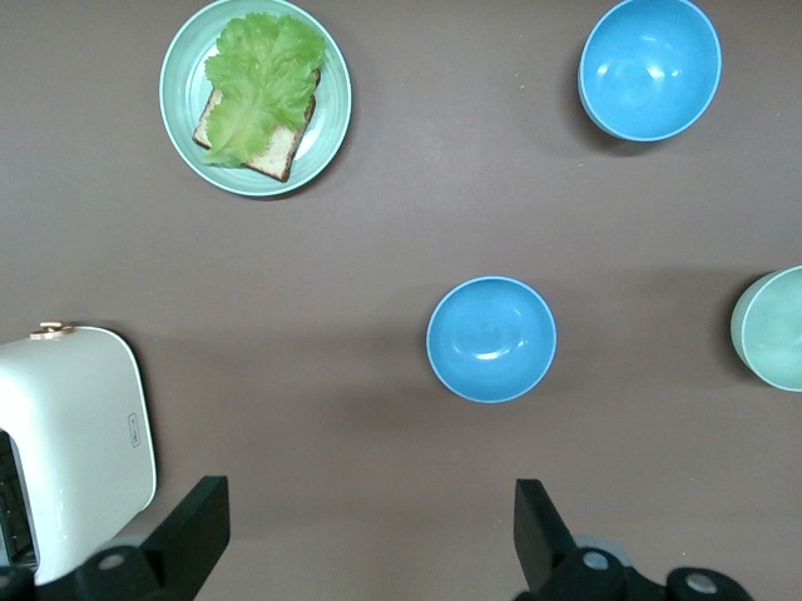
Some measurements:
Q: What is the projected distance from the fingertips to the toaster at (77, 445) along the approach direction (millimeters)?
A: Estimated 270mm.
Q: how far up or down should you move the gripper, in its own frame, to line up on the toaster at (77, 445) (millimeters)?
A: Move 90mm down.
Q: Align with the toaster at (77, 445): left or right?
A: Left, no doubt.
